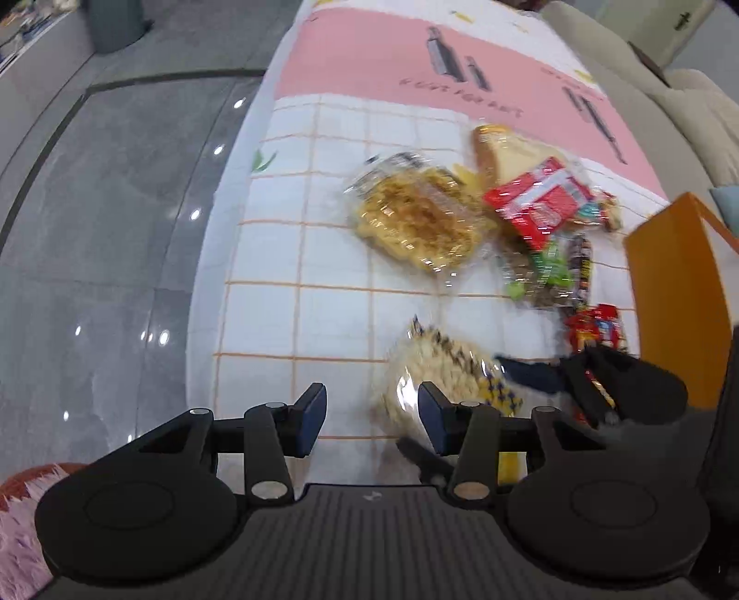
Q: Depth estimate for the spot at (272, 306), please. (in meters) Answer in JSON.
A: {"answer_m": 0.220}
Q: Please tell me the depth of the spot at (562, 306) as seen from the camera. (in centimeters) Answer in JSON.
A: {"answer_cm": 25.9}
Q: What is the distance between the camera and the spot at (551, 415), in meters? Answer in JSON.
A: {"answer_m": 0.087}
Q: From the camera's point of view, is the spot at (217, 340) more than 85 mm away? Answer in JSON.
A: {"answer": true}
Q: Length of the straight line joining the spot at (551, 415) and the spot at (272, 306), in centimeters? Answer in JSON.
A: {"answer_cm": 18.0}
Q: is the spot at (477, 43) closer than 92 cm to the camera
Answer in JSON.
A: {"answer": true}
